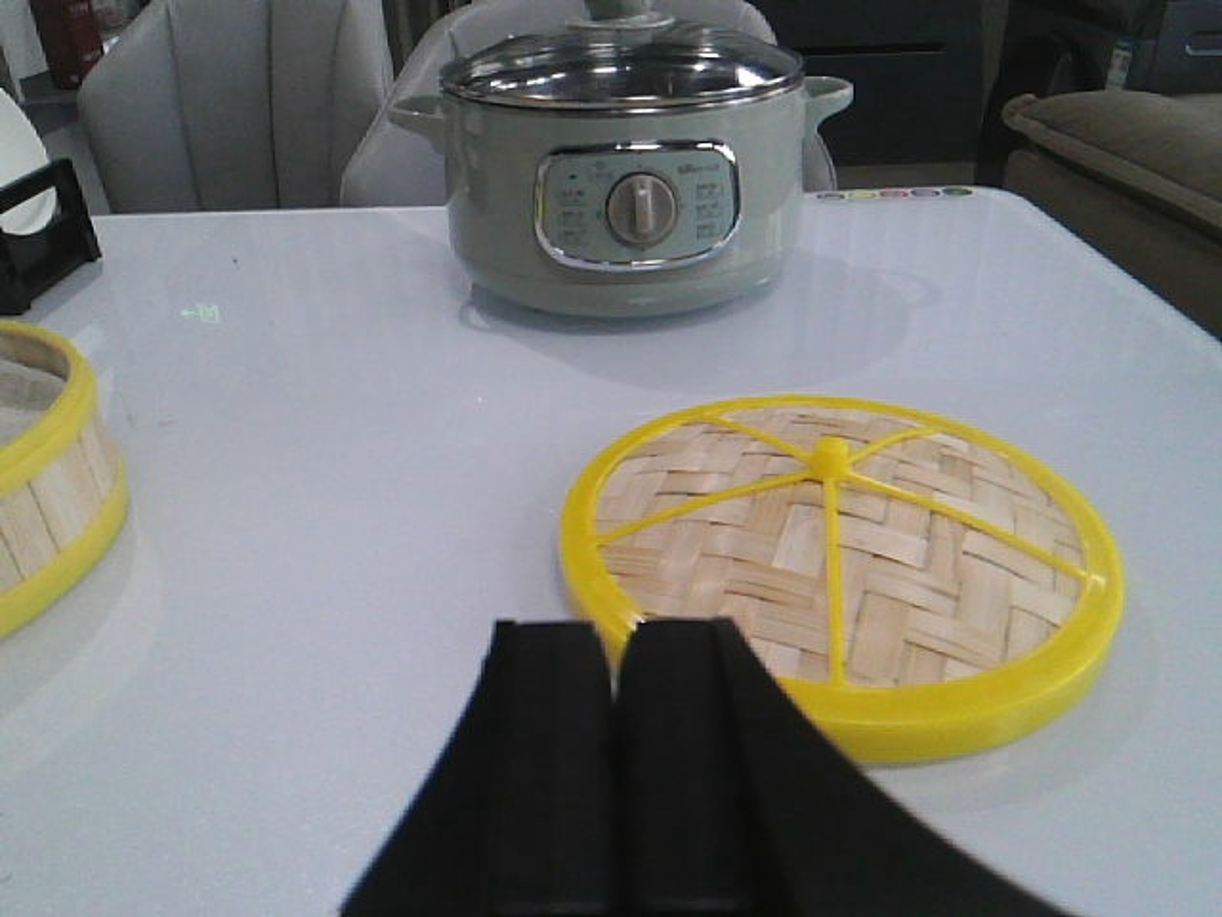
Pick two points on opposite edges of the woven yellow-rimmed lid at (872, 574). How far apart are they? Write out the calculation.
Physical span: about 21.6 cm
Edges: (600, 456), (1096, 671)
Apparent span = sqrt((1096 - 600)^2 + (671 - 456)^2) = 541 px
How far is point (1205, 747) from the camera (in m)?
0.309
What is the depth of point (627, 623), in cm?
33.9
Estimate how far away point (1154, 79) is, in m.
1.612
